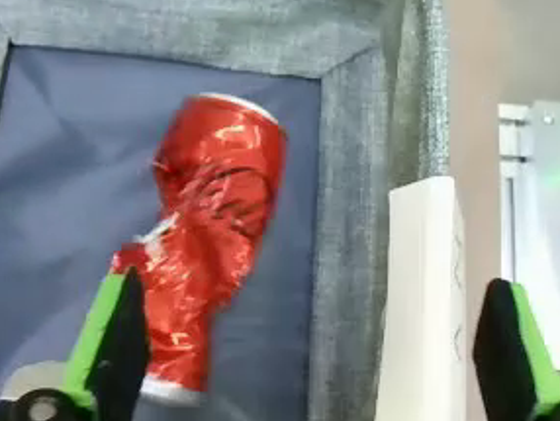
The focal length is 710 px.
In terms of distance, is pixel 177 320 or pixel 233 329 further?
pixel 233 329

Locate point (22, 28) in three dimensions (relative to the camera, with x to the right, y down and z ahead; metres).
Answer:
(-0.132, -0.091, 0.338)

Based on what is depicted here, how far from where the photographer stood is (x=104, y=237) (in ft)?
1.112

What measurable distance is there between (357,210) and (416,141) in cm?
5.9

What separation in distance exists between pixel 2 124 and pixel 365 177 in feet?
0.606

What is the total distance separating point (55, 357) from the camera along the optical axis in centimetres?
32.5

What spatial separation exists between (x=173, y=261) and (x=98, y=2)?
14.0 cm

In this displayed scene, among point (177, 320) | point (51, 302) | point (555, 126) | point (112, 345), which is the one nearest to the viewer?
point (112, 345)

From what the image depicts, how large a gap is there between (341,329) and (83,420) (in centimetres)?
24.4

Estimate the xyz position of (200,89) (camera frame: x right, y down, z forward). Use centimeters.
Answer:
(-4.1, -6.2, 35.9)

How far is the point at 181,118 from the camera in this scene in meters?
0.314

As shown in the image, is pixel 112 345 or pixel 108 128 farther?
pixel 108 128

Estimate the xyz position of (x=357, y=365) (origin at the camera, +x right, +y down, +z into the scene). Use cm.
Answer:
(3.6, 7.3, 32.8)

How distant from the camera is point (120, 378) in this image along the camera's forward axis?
12.2cm

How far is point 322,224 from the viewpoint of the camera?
35.3cm

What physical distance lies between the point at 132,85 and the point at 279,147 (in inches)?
3.61

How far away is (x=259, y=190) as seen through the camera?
309mm

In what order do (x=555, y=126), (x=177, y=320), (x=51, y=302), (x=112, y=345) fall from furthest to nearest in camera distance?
(x=555, y=126) → (x=51, y=302) → (x=177, y=320) → (x=112, y=345)

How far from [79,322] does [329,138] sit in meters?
0.155

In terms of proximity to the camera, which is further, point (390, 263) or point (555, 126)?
point (555, 126)

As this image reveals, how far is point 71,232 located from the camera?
1.105 ft

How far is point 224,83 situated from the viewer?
36.2cm

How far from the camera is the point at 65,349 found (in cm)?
32.6
